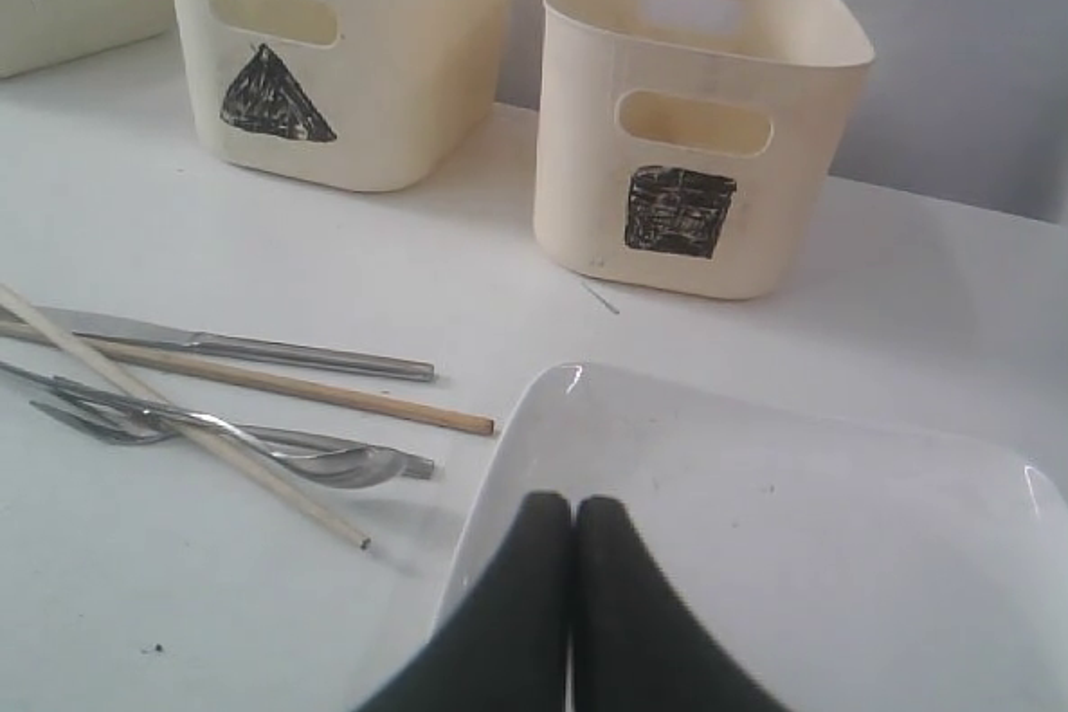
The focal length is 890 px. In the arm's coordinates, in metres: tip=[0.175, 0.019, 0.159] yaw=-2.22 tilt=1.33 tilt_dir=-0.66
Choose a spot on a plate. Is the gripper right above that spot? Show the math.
Plate: pixel (809, 574)
Spot straight below the gripper: below the image
Offset right in the image ≈ 0.110 m
Offset up in the image ≈ 0.153 m
Image right, in the arm's axes = (cos(yaw), sin(yaw)) = (cos(-2.22), sin(-2.22)) = (-0.605, -0.797)
Image up, in the arm's axes = (-sin(yaw), cos(yaw)) = (0.797, -0.605)
Move = offset right × image right + offset up × image up = 0.110 × (-0.605, -0.797) + 0.153 × (0.797, -0.605) = (0.055, -0.180) m
Target = tip + move = (0.175, 0.019) + (0.055, -0.180) = (0.230, -0.161) m
Length of the move = √(0.055² + (-0.180)²) = 0.188 m
Lined up (within 0.02 m)? 0.188 ≥ 0.02, so no
